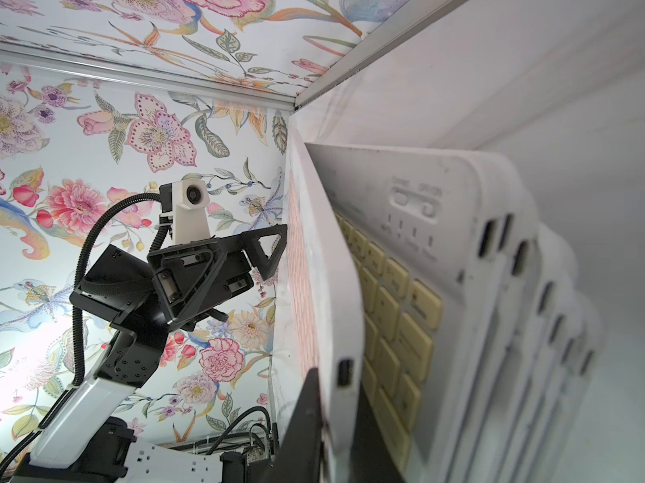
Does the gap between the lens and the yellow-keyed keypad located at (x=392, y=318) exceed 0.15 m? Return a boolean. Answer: false
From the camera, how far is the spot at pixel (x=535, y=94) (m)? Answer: 0.096 m
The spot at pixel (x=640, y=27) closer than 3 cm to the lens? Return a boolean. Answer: false
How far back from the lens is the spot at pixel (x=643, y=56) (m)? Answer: 0.069 m
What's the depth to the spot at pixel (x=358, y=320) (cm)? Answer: 6.4 cm
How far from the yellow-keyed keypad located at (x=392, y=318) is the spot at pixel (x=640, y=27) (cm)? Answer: 10.5 cm
